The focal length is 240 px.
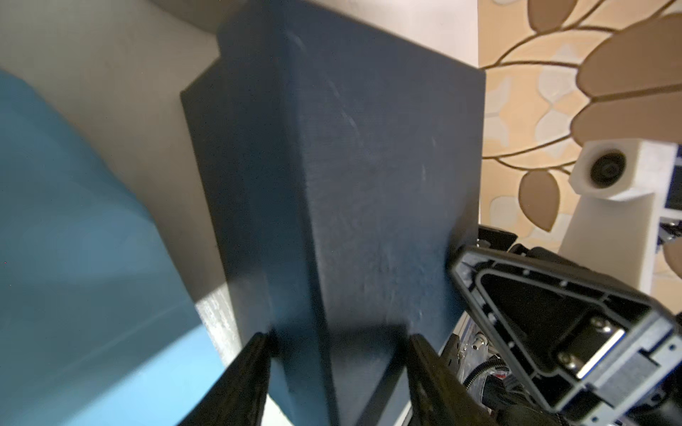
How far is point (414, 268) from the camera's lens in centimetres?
9.5

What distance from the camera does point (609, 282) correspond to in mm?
106

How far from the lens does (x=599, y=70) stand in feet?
1.032

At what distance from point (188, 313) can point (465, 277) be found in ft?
0.427

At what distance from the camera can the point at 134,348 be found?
0.092m

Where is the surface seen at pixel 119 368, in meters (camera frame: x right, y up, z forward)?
(-0.084, -0.055, 0.090)

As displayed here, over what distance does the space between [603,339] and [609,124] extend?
0.378 m

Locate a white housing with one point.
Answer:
(627, 192)

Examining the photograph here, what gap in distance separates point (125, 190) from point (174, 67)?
4.8cm

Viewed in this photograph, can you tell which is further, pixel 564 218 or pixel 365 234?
pixel 564 218

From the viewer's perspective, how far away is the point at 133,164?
0.086m

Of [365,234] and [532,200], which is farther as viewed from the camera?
[532,200]

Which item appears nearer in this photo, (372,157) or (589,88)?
(372,157)

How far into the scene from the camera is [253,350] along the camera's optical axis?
0.081m

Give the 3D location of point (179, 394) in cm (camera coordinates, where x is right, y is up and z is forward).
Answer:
(-7.2, -7.6, 10.5)

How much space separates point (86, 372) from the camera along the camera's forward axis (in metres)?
0.083

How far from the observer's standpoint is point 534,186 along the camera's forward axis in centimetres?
41.7

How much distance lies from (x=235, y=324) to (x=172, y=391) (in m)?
0.033
